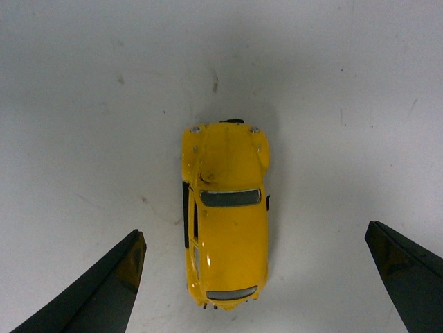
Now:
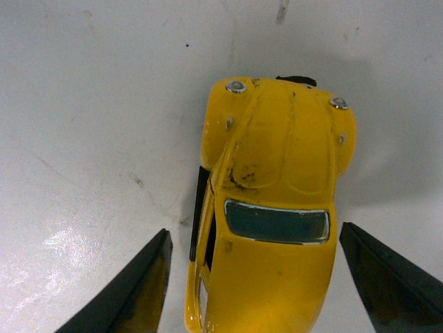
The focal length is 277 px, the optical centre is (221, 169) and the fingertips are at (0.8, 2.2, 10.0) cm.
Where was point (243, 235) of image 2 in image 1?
[212, 206]
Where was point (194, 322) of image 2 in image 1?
[195, 287]
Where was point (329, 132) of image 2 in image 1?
[251, 145]
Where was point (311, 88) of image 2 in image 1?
[239, 124]
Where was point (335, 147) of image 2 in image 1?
[256, 153]
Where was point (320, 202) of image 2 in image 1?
[254, 184]
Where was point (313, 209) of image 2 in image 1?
[250, 189]
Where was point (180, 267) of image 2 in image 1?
[179, 257]
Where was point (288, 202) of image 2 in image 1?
[235, 186]
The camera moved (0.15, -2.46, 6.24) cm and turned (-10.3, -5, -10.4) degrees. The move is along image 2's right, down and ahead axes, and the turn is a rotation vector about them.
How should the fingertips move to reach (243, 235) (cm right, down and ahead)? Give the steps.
Match in image 1: (212, 206)
Lens distortion: small
Corrected for the turn = (212, 206) rotated by (10.3, 5, 10.4) degrees = (234, 156)
Disparity in y = 156 - 235 = -79 px
Pixels from centre = 156 - 169 = -13 px
Depth = (focal length · move down - pixels from centre · move ahead) / disparity = (277 · (-2.46) - (-13) · 6.24) / (-79) = (-681.42 - (-81.12)) / (-79) = -600.3 / (-79) = 7.6 cm
Right of the camera = (x - centre x) · depth / focal length = (243 - 221) · 7.6 / 277 = 0.6 cm
Down from the camera = (y - centre y) · depth / focal length = (235 - 169) · 7.6 / 277 = 1.8 cm
From the fingertips = (right, down, depth) - fingertips = (0.6, 1.8, 7.6) - (0.8, 2.2, 10.0) = (-0.2, -0.4, -2.4) cm
Is that point where the fingertips would close? maybe
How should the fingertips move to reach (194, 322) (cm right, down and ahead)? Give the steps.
Match in image 1: (195, 287)
Lens distortion: small
Corrected for the turn = (195, 287) rotated by (10.3, 5, 10.4) degrees = (205, 227)
Disparity in y = 227 - 322 = -95 px
Pixels from centre = 227 - 169 = 58 px
Depth = (focal length · move down - pixels from centre · move ahead) / disparity = (277 · (-2.46) - 58 · 6.24) / (-95) = (-681.42 - 361.92) / (-95) = -1043.34 / (-95) = 11.0 cm
Right of the camera = (x - centre x) · depth / focal length = (194 - 221) · 11.0 / 277 = -1.1 cm
Down from the camera = (y - centre y) · depth / focal length = (322 - 169) · 11.0 / 277 = 6.1 cm
From the fingertips = (right, down, depth) - fingertips = (-1.1, 6.1, 11.0) - (0.8, 2.2, 10.0) = (-1.9, 3.9, 1.0) cm
Is that point where the fingertips would close? no
